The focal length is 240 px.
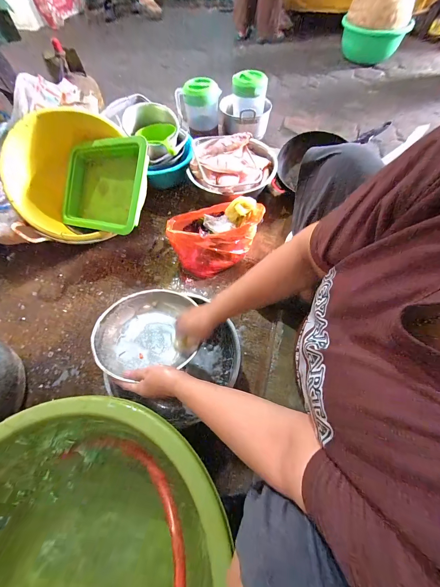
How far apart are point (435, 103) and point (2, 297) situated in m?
2.314

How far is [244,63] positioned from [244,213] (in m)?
1.709

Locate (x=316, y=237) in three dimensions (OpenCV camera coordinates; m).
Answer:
(0.142, -0.083, 0.361)

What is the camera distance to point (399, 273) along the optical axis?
0.676ft

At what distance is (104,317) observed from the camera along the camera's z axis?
0.582 meters

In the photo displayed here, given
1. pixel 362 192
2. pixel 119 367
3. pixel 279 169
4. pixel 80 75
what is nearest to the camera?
pixel 362 192

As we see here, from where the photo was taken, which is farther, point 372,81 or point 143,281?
point 372,81

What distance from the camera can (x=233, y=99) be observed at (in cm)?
112.7

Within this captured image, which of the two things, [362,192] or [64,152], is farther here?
[64,152]

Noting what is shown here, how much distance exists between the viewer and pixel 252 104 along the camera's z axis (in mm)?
1146

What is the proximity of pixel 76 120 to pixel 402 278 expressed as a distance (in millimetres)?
1027

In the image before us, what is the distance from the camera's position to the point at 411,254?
0.198 m

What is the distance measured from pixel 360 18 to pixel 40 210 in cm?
205.9

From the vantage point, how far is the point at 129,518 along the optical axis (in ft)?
1.781

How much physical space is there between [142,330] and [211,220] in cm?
42.7

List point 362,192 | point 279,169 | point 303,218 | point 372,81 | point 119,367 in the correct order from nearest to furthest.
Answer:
1. point 362,192
2. point 303,218
3. point 119,367
4. point 279,169
5. point 372,81

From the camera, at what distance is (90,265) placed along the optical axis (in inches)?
35.64

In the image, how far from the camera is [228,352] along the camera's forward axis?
0.706 metres

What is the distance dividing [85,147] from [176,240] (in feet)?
1.535

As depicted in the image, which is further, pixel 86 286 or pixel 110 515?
pixel 86 286

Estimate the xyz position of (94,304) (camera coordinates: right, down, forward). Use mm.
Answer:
(-426, 38, 830)

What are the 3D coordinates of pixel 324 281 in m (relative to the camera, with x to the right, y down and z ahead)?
(0.130, -0.015, 0.304)

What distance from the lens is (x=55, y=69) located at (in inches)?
46.39
